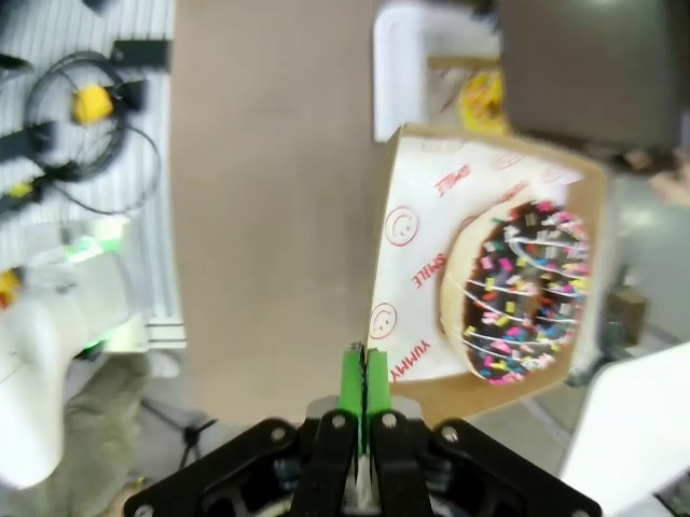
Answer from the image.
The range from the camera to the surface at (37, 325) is 35.7 centimetres.
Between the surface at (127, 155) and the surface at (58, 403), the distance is 40.4 centimetres.
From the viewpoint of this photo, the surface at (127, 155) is 55.9 centimetres away.
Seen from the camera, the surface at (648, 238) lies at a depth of 161.8 centimetres.
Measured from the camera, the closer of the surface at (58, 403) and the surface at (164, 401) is the surface at (58, 403).
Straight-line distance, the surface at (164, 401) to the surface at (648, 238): 244.5 centimetres.
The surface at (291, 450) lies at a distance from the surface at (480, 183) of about 13.1 centimetres.
